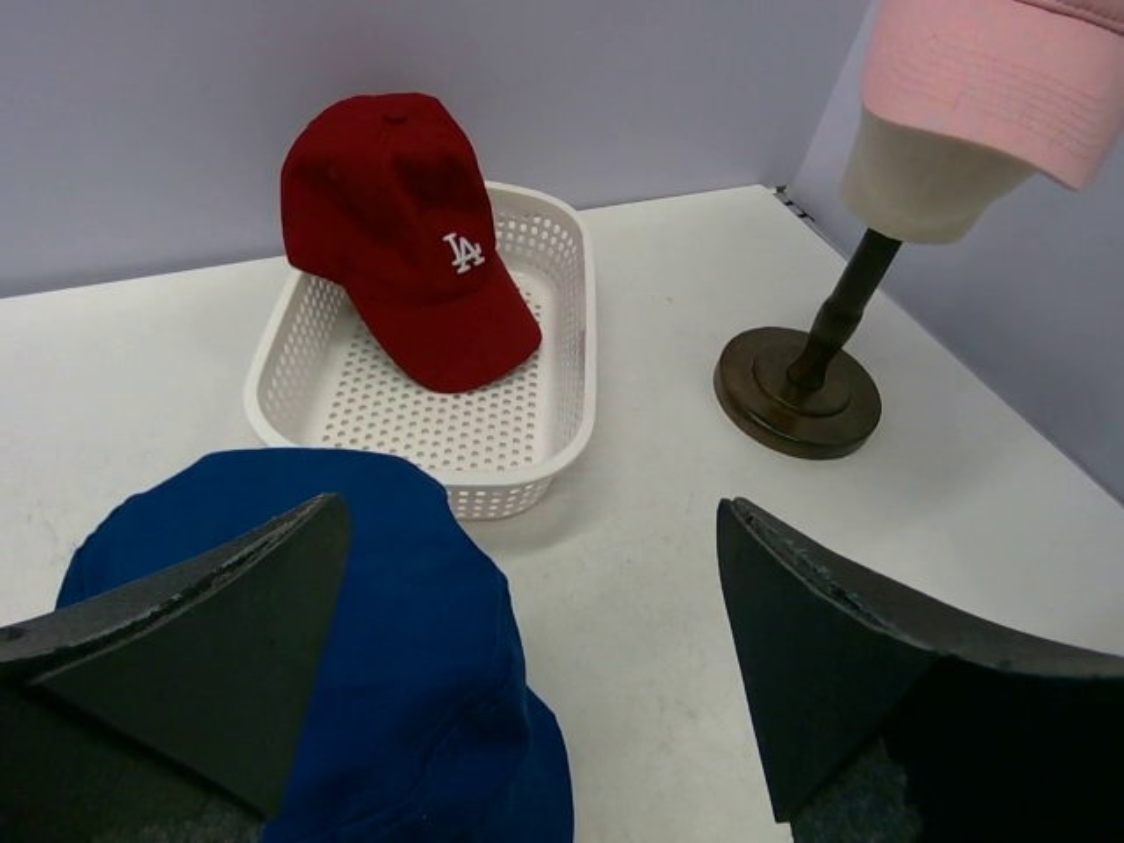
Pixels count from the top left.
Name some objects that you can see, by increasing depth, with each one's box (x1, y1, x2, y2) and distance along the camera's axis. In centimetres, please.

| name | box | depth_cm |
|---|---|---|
| blue fabric hat | [58, 448, 574, 843] | 20.5 |
| pink cap | [862, 0, 1124, 190] | 32.0 |
| red baseball cap | [281, 93, 541, 393] | 51.8 |
| white plastic basket | [244, 183, 597, 520] | 57.1 |
| hat stand | [715, 228, 901, 460] | 62.4 |

